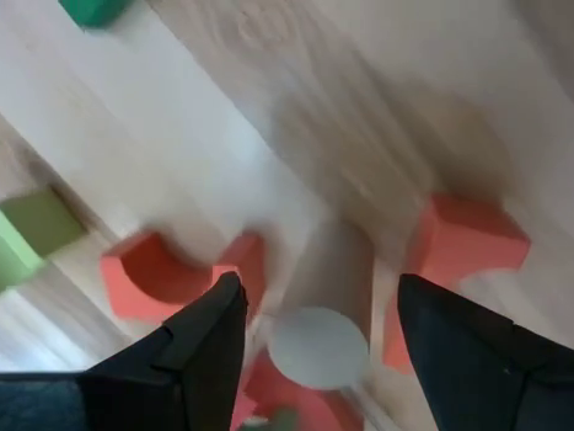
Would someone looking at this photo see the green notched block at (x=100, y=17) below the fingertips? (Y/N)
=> N.
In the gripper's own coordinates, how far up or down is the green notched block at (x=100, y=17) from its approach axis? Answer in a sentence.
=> The up/down offset of the green notched block at (x=100, y=17) from the tool axis, in the gripper frame, is 0.077 m up.
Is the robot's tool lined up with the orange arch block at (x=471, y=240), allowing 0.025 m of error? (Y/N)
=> N
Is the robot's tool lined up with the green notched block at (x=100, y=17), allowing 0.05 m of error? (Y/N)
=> N
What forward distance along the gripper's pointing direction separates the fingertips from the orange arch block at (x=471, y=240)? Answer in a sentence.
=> In the pointing direction, the distance still to close between the jaws and the orange arch block at (x=471, y=240) is 0.020 m.
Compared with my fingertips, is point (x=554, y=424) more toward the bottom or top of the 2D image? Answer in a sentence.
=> Point (x=554, y=424) is closer to the bottom edge than the fingertips.
